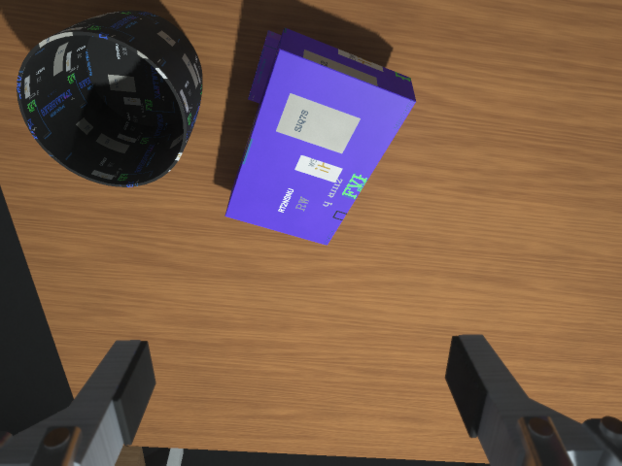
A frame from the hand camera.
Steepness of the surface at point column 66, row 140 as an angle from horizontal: 89 degrees
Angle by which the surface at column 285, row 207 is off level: 10 degrees
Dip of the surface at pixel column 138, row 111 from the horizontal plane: 0 degrees
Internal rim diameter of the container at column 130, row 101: 9.8 centimetres
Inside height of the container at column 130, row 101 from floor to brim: 8.7 centimetres
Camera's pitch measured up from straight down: 38 degrees
